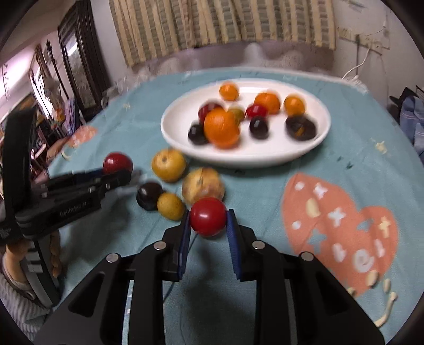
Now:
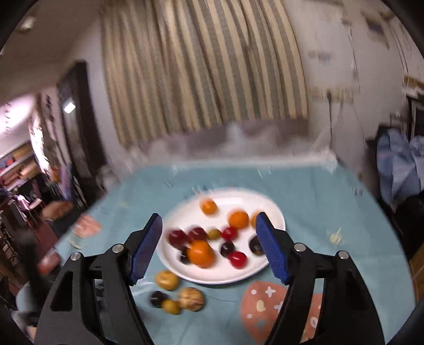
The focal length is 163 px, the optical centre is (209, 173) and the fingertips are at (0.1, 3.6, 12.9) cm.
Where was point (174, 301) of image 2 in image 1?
[176, 196]
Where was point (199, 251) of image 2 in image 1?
[219, 118]
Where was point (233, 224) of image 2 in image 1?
[261, 102]
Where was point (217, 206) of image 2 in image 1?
[240, 93]
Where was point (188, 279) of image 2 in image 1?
[201, 159]
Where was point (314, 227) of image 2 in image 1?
[357, 130]
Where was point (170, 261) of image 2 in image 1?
[175, 139]
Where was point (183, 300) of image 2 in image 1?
[192, 186]
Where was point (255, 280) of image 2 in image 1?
[298, 170]
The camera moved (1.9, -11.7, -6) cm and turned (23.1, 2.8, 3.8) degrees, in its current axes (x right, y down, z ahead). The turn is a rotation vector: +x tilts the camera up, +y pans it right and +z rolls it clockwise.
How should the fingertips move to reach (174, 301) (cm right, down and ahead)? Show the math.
In image 1: (176, 196)
Lens distortion: too large to triangulate
Estimated depth ≈ 19.0 cm
Right of the camera ≈ -5.5 cm
Down from the camera ≈ 19.9 cm
From the fingertips = (right, down, depth) - fingertips = (-5.5, 19.9, 19.0) - (0.1, 3.6, 12.9) = (-5.6, 16.3, 6.1) cm
Would closing now pinch that exact spot? no
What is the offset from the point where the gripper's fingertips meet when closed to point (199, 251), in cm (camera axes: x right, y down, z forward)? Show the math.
In image 1: (219, 118)
Lens distortion: too large to triangulate
Estimated depth ≈ 24.8 cm
Right of the camera ≈ -1.8 cm
Down from the camera ≈ 13.0 cm
From the fingertips = (right, down, depth) - fingertips = (-1.8, 13.0, 24.8) - (0.1, 3.6, 12.9) = (-1.9, 9.4, 11.9) cm
Would closing now pinch that exact spot? no
